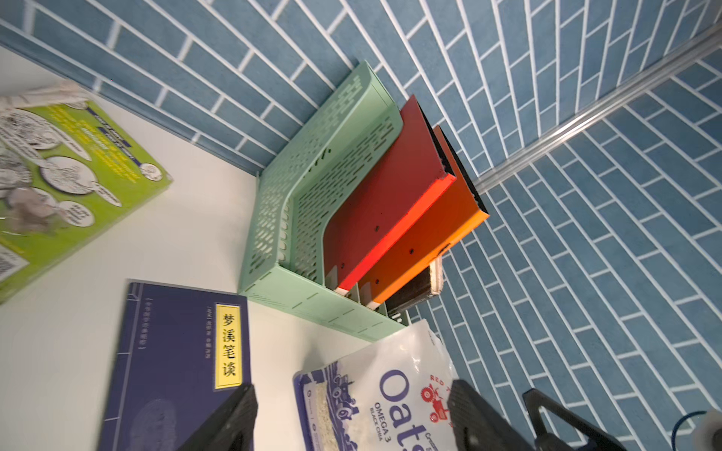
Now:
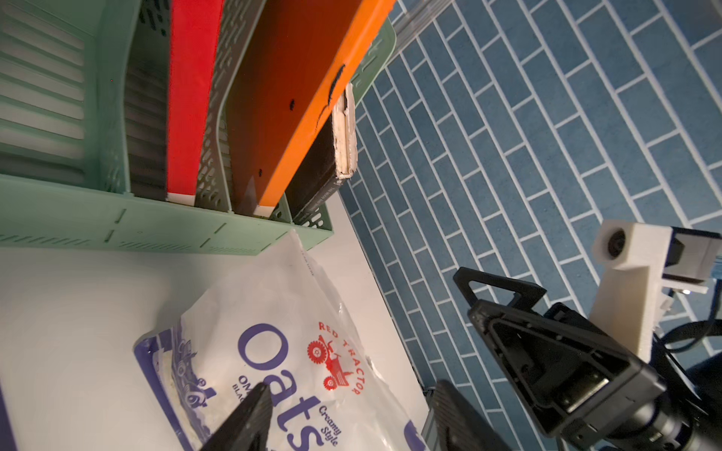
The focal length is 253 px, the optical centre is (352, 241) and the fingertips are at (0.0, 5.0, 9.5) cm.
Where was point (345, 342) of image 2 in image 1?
[448, 388]
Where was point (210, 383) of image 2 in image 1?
[357, 403]
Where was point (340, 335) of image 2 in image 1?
[445, 383]
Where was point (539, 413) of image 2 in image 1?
out of view
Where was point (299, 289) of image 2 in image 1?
[422, 353]
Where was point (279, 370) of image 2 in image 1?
[401, 403]
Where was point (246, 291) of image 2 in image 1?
[392, 348]
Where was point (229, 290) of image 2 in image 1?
[384, 346]
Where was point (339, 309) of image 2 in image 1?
[449, 366]
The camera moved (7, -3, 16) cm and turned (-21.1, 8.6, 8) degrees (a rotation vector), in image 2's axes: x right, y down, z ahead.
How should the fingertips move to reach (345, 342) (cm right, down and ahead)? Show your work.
Same point in image 1: (448, 388)
Lens distortion: small, but non-square pixels can throw off triangulation
Estimated depth ≈ 14.5 cm
Right of the camera ≈ -0.4 cm
Down from the camera ≈ 5.4 cm
Offset = (right, down, depth) - fingertips = (-0.4, 5.4, 14.5) - (0.0, 5.0, 9.5) = (-0.4, 0.4, 5.0) cm
Between the fingers? no
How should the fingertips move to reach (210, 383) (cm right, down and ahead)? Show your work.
Same point in image 1: (357, 403)
Lens distortion: small
Corrected for the turn = (357, 403) rotated by (21.1, -8.6, -8) degrees = (334, 294)
Shift in x = 334 - 210 = 124 px
Pixels from centre = 334 - 352 = -18 px
Depth = (focal length · move right - pixels from centre · move ahead) / shift = (253 · 7 - (-18) · 16) / 124 = (1771 - (-288)) / 124 = 2059 / 124 = 16.6 cm
Right of the camera ≈ -9.3 cm
Down from the camera ≈ 8.7 cm
Offset = (right, down, depth) - fingertips = (-9.3, 8.7, 16.6) - (0.0, 5.0, 9.5) = (-9.3, 3.7, 7.1) cm
Between the fingers? no
